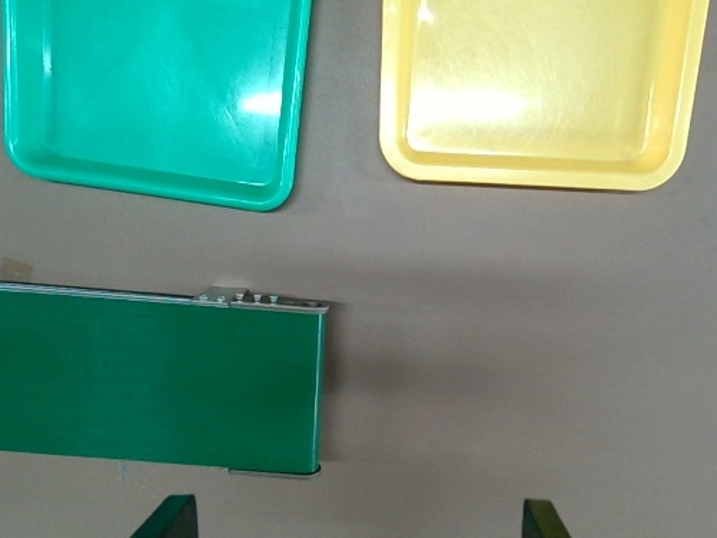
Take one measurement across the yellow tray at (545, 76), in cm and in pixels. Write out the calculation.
Actual span ~ 26.4 cm
Edge pixels: (382, 77), (696, 77)
Span in the image = 696 - 382 = 314 px
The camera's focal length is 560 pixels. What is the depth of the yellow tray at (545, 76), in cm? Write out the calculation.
Depth = focal length * actual span / span in the image = 560 * 26.4 / 314 = 47.1 cm
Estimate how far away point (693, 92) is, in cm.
46.5
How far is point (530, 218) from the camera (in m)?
0.515
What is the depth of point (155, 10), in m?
0.475
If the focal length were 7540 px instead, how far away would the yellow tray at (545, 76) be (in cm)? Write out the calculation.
Depth = focal length * actual span / span in the image = 7540 * 26.4 / 314 = 633.9 cm
